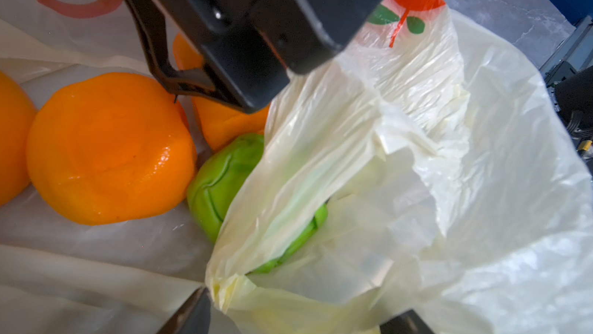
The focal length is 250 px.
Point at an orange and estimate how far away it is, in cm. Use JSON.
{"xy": [110, 142], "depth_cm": 11.5}
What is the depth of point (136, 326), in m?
0.132
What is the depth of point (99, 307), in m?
0.130
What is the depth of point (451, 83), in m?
0.124
